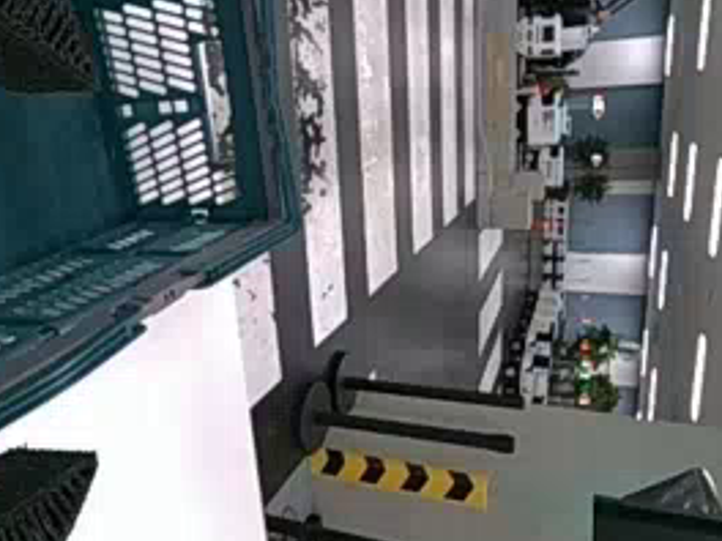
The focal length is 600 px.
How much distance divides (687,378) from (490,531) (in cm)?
735.2

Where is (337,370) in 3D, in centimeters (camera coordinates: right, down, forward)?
(-12.0, 49.3, 293.2)

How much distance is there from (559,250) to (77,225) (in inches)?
566.81

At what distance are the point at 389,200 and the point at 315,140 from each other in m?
1.094

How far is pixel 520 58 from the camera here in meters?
8.720

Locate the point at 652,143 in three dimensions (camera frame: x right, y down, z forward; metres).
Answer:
(6.296, -2.770, 13.247)

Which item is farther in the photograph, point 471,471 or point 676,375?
point 676,375

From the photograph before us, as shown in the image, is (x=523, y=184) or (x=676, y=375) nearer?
(x=523, y=184)

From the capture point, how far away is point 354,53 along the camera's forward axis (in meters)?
2.969

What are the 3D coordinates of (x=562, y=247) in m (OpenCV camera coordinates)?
(4.603, -0.540, 13.987)

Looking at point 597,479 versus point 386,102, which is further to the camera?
point 386,102

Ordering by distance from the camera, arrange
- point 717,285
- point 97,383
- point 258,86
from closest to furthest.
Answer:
point 258,86, point 97,383, point 717,285

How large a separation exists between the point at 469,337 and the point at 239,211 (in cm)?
625.3

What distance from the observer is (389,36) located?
3502 millimetres

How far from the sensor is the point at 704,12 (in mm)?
9234

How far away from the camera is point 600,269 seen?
1425.3 centimetres

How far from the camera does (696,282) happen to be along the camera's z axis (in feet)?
28.270

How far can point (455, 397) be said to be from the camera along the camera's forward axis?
2791 mm

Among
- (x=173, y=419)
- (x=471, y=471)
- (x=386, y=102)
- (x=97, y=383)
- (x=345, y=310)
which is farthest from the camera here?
(x=386, y=102)

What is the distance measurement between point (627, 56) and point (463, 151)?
9.411m

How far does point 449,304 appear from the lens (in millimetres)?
5438

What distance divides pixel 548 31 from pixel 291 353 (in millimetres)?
7453

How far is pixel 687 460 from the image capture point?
2604mm
